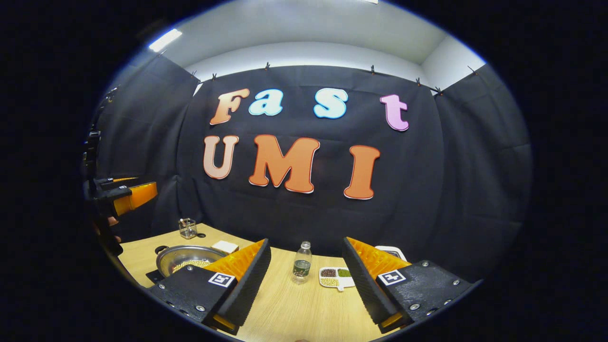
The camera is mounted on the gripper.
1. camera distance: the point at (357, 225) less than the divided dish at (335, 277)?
No
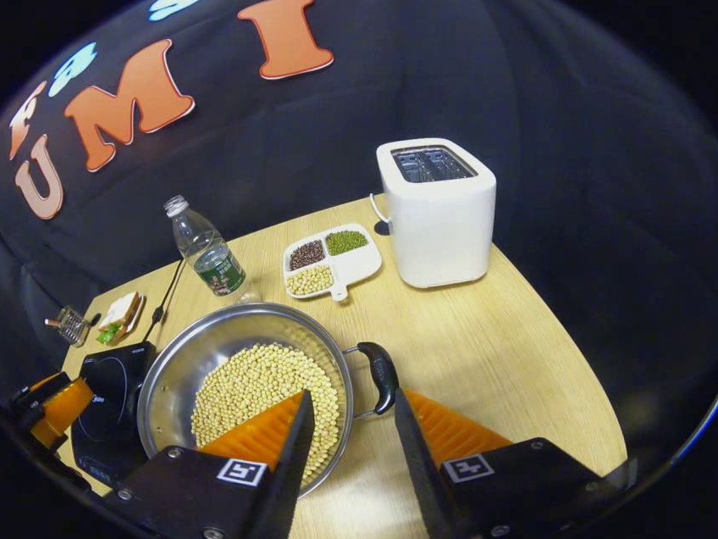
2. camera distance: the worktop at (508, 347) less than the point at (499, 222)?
Yes
